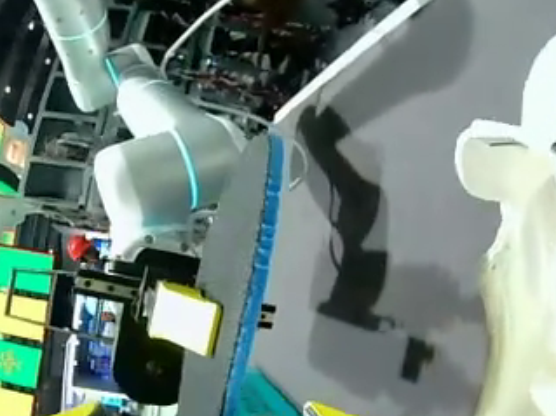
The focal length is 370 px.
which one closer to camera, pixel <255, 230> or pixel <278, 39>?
pixel <255, 230>
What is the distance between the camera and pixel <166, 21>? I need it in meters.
about 2.42 m
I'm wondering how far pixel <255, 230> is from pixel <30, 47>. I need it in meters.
about 7.50 m
